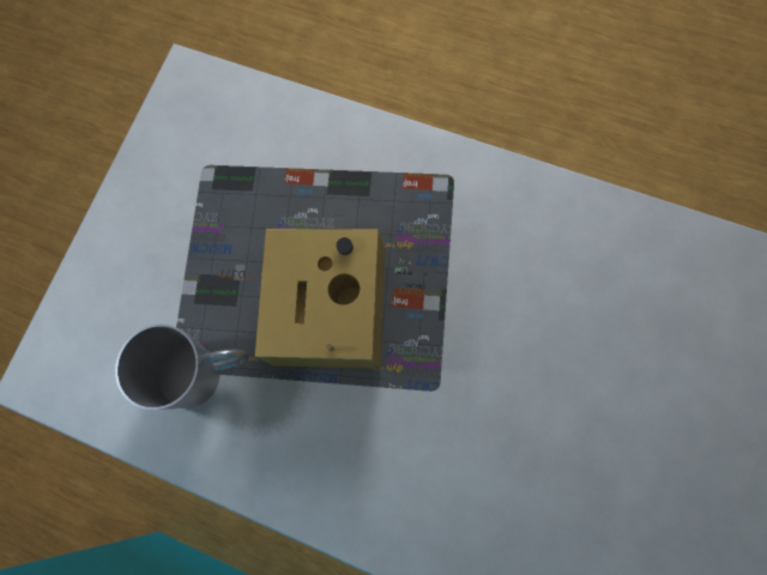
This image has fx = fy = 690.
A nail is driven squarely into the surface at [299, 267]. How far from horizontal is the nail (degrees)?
roughly 90 deg
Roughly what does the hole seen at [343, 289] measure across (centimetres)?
roughly 3.6 centimetres
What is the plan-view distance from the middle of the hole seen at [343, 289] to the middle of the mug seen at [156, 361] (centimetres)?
roughly 21.6 centimetres
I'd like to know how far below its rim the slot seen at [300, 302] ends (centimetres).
roughly 2.0 centimetres
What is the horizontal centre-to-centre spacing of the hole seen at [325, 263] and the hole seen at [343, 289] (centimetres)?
roughly 3.7 centimetres
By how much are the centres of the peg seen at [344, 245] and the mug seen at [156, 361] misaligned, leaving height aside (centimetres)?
roughly 23.9 centimetres
